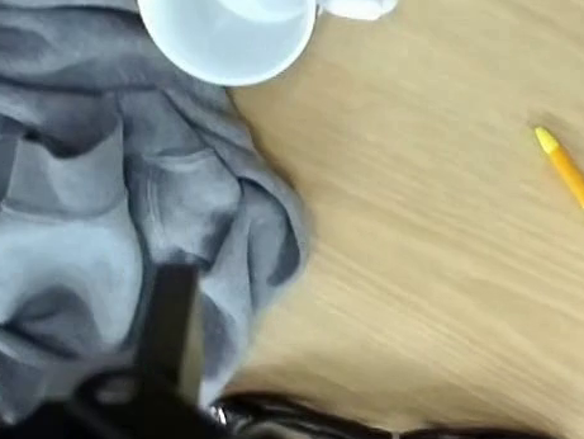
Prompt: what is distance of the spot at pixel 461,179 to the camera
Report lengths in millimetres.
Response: roughly 589 mm

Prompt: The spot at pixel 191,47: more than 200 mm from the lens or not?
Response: yes

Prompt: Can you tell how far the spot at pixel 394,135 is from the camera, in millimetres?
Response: roughly 584 mm

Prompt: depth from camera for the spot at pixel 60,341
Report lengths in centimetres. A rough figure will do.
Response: roughly 66 cm

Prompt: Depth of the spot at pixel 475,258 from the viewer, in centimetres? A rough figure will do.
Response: roughly 61 cm

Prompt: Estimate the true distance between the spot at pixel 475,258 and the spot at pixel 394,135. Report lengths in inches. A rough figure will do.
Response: roughly 4 in

